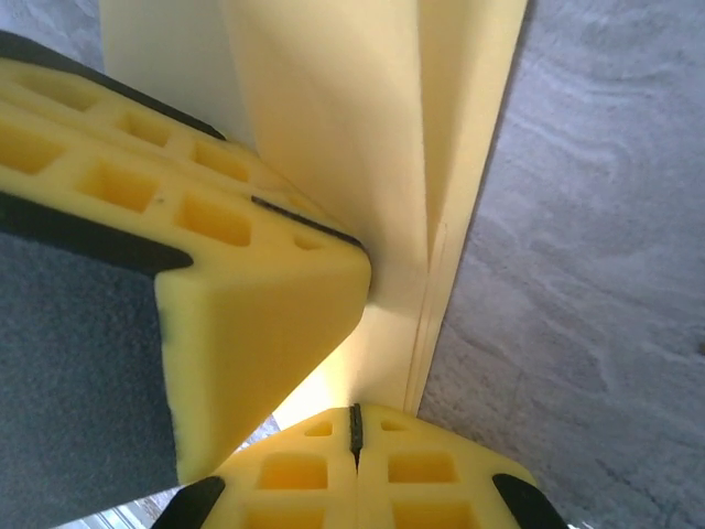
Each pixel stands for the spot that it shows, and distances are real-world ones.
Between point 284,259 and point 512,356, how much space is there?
0.132 ft

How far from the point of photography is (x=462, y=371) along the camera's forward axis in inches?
2.99

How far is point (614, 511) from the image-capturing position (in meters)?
0.068

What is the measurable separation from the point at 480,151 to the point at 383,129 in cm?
1.6

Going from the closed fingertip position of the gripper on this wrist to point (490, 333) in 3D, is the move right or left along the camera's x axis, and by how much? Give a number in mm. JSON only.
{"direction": "right", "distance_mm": 21}

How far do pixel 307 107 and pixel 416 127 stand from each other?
0.022 metres

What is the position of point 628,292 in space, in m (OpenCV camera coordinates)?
(0.036, 0.004, 0.057)

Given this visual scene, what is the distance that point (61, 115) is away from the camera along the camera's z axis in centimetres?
5.8

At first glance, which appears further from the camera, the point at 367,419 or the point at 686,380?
the point at 367,419

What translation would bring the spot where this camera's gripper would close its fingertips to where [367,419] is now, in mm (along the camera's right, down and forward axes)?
(2, -6, -11)

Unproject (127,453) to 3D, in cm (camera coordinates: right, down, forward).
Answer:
(-2.8, 2.3, 5.2)

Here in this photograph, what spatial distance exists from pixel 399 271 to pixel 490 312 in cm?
1.7

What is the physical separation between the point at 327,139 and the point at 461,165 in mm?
25

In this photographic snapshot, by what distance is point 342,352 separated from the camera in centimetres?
9.0

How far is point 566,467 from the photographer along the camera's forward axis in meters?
0.070

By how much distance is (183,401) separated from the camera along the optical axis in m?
0.049

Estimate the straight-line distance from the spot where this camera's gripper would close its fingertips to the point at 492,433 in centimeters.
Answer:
3.0

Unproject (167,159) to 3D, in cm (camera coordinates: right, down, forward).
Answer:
(-2.7, -1.6, 6.3)

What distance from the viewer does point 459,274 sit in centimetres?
7.0

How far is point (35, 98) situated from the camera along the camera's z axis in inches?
2.26

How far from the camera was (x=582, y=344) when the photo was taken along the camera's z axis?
0.204 ft

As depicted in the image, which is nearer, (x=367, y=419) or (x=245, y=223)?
(x=245, y=223)
